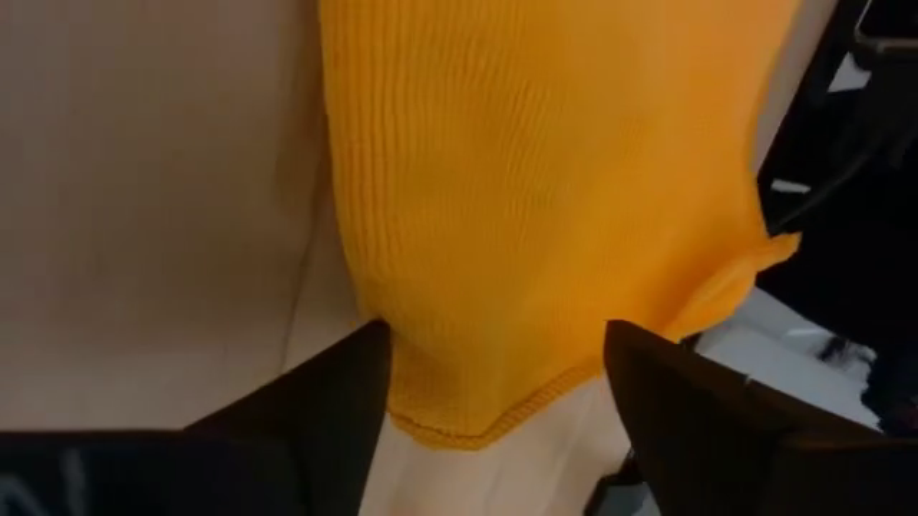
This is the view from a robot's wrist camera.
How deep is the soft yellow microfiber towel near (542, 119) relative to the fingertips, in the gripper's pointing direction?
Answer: Roughly 8mm ahead of the tips.
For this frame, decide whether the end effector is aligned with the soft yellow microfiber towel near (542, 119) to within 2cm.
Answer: nope
